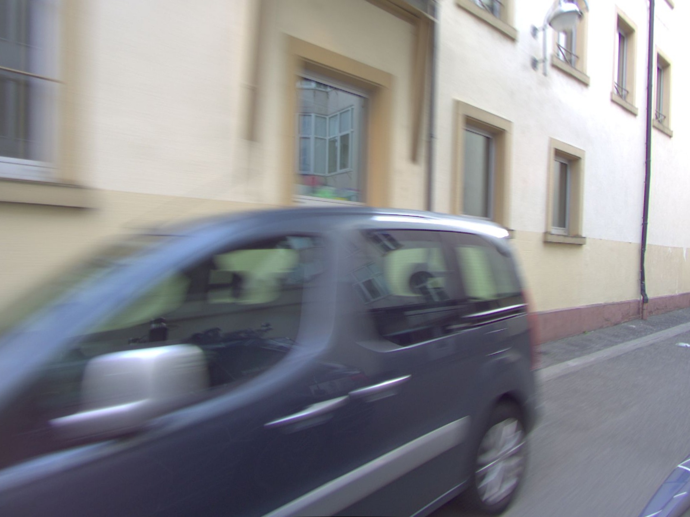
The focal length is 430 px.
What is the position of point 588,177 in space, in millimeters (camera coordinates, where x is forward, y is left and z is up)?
(8317, -4731, 1518)

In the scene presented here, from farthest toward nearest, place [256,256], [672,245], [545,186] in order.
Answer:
[672,245], [545,186], [256,256]

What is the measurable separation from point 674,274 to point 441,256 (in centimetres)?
1283

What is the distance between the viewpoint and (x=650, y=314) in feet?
33.1

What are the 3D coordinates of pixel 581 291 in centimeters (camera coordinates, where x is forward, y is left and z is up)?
(819, -452, -61)

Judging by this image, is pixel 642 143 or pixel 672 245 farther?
pixel 672 245

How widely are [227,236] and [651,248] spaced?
12110 millimetres

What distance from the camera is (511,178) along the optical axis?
258 inches

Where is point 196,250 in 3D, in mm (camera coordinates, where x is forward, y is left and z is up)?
(1471, 512, 28)

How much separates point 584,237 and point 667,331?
2.82m

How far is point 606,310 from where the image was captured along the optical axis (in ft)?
29.1

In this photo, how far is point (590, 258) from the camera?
8374 millimetres

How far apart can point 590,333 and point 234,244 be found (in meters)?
8.38

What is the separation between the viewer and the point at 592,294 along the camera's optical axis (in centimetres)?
854

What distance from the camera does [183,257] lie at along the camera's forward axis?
1.46 m

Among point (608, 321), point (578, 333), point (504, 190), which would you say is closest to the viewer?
point (504, 190)

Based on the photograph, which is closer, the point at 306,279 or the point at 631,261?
the point at 306,279

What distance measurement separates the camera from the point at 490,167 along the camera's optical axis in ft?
21.8

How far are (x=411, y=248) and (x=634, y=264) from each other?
9879 mm

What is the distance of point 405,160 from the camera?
5182mm

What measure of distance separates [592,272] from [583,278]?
1.39 ft

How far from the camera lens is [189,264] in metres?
1.39
